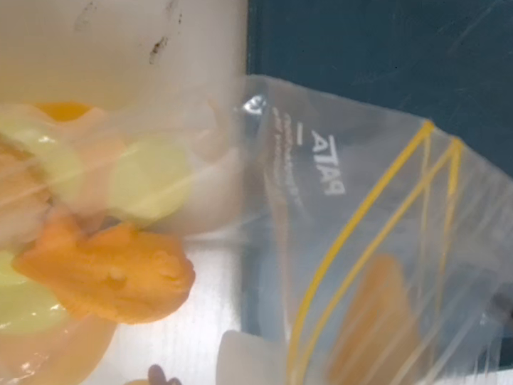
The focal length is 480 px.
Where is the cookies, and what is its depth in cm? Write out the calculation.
Location: (102, 272)
Endpoints: (16, 256), (193, 284)
Size in pixels = √((193 - 16)² + (284 - 256)²) = 179 px
True size ≈ 5.9 cm
Depth = focal length · true size / size in pixels = 480 · 5.9 / 179 = 15.8 cm
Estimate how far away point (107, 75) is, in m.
0.161
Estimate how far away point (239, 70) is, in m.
0.172
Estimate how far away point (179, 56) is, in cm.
16.5
